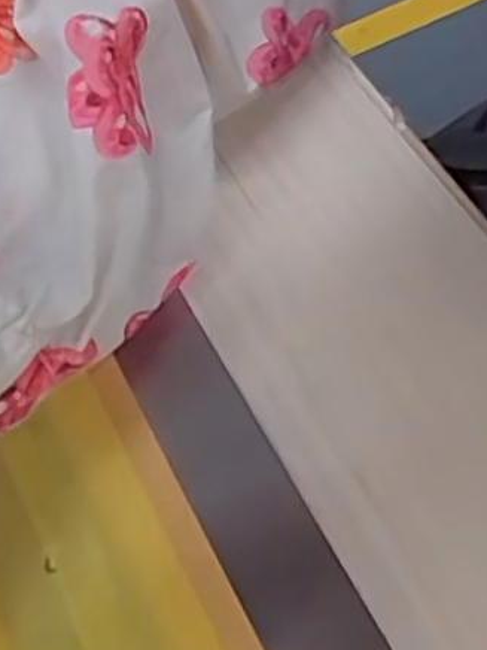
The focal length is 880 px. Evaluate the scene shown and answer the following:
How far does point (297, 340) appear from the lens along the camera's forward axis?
0.716 feet

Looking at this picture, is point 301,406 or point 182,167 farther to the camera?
point 301,406

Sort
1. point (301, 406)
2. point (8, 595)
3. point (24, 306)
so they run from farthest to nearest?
point (301, 406)
point (8, 595)
point (24, 306)

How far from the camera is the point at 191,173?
194 mm

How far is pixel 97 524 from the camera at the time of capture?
0.19 meters

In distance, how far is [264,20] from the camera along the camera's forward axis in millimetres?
202

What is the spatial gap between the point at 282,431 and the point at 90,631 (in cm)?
6.0

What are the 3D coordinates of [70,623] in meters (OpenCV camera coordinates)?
(-0.035, 0.058, 0.183)

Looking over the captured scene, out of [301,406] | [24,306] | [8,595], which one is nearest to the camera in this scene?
[24,306]

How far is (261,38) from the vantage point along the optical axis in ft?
0.67

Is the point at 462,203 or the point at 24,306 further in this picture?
the point at 462,203

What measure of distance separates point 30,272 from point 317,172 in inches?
4.13

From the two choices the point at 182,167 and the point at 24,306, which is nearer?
the point at 24,306

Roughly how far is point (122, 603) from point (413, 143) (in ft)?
0.45

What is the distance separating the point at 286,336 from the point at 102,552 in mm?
66

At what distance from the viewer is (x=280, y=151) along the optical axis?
23.5 cm

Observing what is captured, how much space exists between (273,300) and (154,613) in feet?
0.25

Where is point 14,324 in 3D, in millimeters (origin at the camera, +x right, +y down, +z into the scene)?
(-39, 0, 148)

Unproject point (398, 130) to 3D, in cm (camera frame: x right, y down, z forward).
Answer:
(4.2, -5.4, 24.2)

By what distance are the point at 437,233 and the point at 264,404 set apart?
0.06 meters

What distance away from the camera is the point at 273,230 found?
0.738ft

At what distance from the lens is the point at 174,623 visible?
18.6 centimetres

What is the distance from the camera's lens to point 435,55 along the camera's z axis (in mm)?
498
